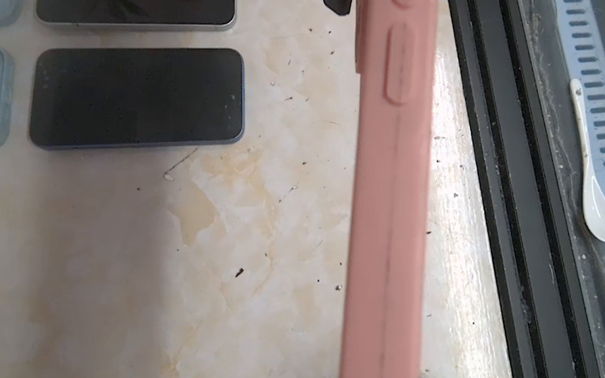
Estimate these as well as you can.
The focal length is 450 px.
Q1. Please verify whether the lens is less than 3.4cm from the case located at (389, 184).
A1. No

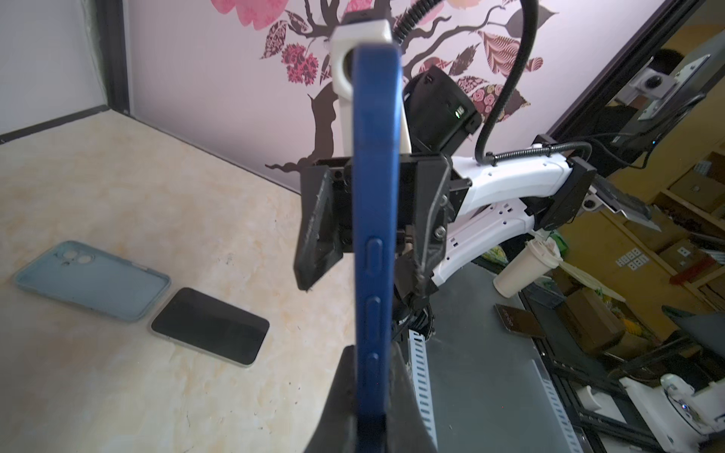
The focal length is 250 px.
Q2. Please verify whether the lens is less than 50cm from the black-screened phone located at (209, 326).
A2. Yes

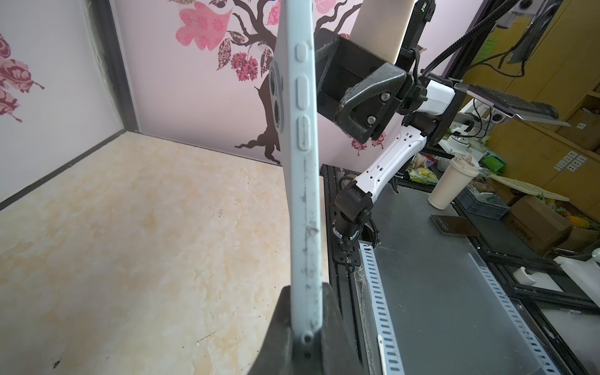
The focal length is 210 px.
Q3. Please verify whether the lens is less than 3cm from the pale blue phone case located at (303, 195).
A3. No

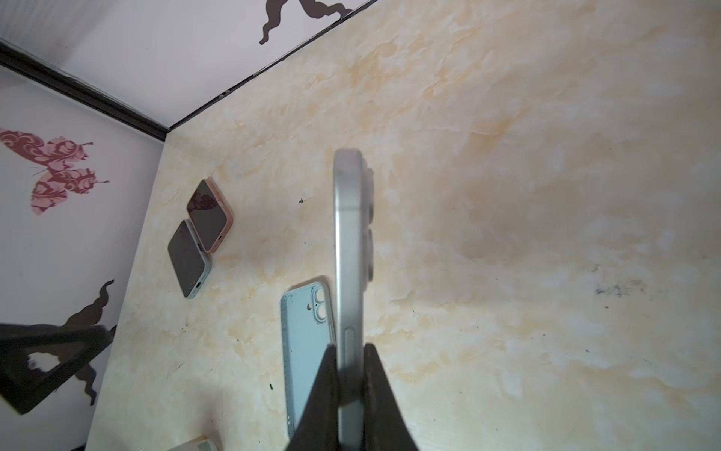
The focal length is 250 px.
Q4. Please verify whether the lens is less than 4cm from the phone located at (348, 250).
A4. No

